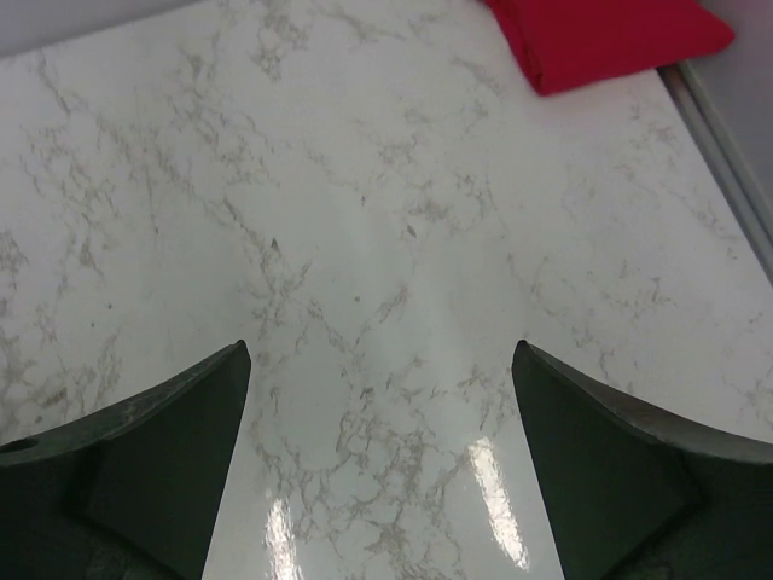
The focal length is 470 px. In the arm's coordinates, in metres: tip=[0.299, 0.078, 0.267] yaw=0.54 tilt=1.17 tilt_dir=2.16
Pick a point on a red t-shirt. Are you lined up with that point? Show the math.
Red t-shirt: at (599, 36)
Where the gripper would land if it went straight down: (414, 406)
Error right in the image: about 0.181 m
Error up in the image: about 0.330 m
Image right, in the arm's axes = (cos(yaw), sin(yaw)) = (cos(0.54), sin(0.54)) = (0.858, 0.514)
Image up, in the arm's axes = (-sin(yaw), cos(yaw)) = (-0.514, 0.858)
Move = error right * image right + error up * image up = 0.181 * (0.858, 0.514) + 0.330 * (-0.514, 0.858) = (-0.014, 0.376) m
Goal = tip + move = (0.299, 0.078) + (-0.014, 0.376) = (0.285, 0.454) m
Length of the move = sqrt((-0.014)^2 + 0.376^2) = 0.376 m
Lined up (within 0.02 m)? 0.376 >= 0.02, so no
